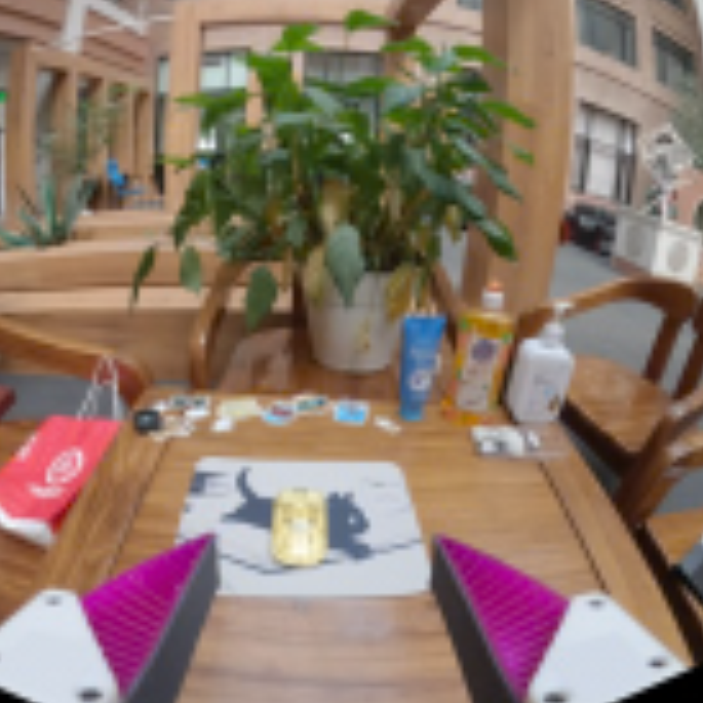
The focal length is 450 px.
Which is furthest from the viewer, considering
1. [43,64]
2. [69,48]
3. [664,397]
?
[69,48]

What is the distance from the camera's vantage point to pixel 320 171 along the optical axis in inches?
34.97

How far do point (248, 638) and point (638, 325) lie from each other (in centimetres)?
411.0

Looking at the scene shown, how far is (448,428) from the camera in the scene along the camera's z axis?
66.0 centimetres

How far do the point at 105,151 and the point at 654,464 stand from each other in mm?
6741

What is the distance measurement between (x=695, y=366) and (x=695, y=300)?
0.721ft

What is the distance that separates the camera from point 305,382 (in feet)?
3.58

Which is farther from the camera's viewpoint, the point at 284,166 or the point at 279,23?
the point at 279,23

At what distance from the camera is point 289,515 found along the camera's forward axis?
44.4 centimetres

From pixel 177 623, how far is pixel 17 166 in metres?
6.02

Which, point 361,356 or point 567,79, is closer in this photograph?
point 361,356

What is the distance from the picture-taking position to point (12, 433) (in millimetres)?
773

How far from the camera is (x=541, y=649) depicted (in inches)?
3.09

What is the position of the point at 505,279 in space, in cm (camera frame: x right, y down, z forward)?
(62.0, -29.3, 172.1)

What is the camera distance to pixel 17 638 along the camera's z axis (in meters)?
0.06

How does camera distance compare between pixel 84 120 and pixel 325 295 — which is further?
pixel 84 120

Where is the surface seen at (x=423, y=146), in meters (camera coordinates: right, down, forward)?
(0.162, -0.452, 0.909)

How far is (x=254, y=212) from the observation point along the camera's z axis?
1144 mm

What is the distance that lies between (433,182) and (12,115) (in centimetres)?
570.5

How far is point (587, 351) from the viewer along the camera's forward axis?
106.73 inches

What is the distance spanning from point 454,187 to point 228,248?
1.681 ft

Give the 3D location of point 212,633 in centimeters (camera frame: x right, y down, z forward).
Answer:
(-11.8, 24.4, 32.0)

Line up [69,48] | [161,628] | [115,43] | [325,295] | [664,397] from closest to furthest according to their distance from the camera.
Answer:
[161,628] < [325,295] < [664,397] < [69,48] < [115,43]
